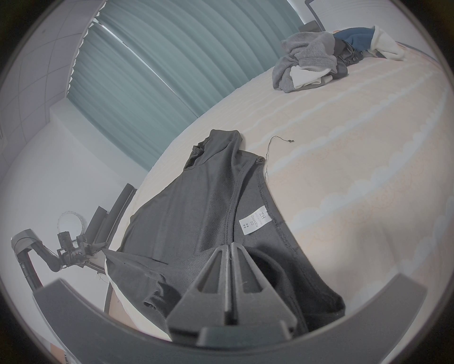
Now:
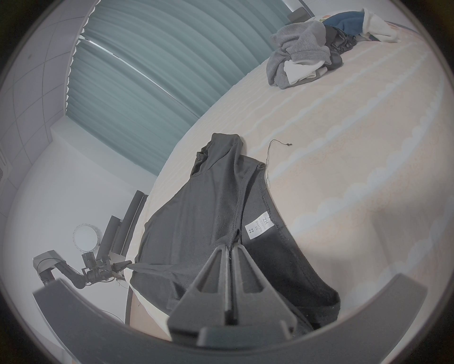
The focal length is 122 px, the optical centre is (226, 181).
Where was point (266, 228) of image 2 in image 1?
[263, 223]
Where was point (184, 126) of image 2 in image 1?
[182, 124]
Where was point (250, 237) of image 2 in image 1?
[245, 233]
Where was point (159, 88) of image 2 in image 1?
[162, 82]
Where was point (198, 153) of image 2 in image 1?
[194, 147]
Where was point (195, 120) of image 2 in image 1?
[194, 118]
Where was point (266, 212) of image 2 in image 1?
[263, 207]
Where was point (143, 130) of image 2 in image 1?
[141, 123]
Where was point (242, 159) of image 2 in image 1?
[240, 153]
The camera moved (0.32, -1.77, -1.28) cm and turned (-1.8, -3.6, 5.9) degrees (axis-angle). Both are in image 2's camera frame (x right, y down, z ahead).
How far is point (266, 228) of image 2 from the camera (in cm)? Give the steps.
Same point in image 1: (263, 223)
Lens distortion: small
Corrected for the turn = (263, 223) rotated by (1.8, 3.6, -5.9) degrees = (275, 215)
Shift in y = 215 − 228 = -13 px
Pixels from centre = 215 − 181 = 34 px
Depth = (focal length × move down − pixels from centre × move ahead) / shift = (122 × (-1.77) − 34 × (-1.28)) / (-13) = (-215.94 − (-43.52)) / (-13) = -172.42 / (-13) = 13.3 cm
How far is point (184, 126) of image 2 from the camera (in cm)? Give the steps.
Same point in image 1: (182, 124)
Lens distortion: too large to triangulate
Depth ≈ 166.3 cm
